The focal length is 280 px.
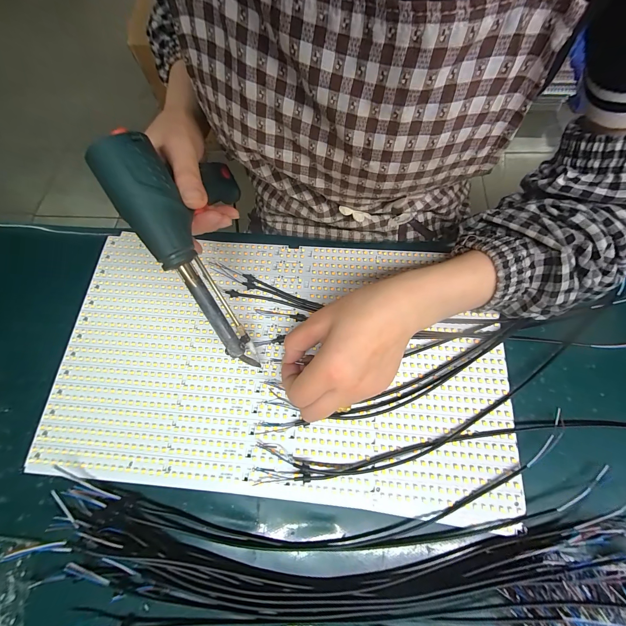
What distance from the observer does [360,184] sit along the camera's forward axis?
21.7 cm

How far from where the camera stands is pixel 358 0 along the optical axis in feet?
0.468

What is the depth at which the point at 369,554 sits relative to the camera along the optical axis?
0.720ft

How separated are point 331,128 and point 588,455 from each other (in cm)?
33.4

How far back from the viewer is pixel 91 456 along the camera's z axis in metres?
0.242

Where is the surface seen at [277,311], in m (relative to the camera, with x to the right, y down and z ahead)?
(-0.037, -0.001, 0.281)

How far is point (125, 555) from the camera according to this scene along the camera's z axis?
212mm

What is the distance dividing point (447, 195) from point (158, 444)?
0.369 meters

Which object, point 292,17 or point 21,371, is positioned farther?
point 21,371

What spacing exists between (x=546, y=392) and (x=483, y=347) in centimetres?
6.7

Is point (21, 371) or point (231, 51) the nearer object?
point (231, 51)

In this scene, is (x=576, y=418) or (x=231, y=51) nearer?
(x=231, y=51)

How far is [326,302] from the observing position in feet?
0.927

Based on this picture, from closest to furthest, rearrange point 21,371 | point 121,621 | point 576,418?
point 121,621, point 576,418, point 21,371

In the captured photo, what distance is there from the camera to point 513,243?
0.218m

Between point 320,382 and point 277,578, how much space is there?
15.8cm

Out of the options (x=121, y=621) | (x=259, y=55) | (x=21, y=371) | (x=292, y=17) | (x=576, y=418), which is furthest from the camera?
(x=21, y=371)

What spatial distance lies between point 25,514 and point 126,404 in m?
0.113

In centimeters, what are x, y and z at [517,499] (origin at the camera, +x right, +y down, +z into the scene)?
(16.2, 14.8, 21.9)

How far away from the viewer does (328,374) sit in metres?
0.195

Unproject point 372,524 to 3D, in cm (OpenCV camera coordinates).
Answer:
(4.9, 17.3, 22.6)

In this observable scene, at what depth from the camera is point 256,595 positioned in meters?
0.208

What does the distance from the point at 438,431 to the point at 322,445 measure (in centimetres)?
10.0
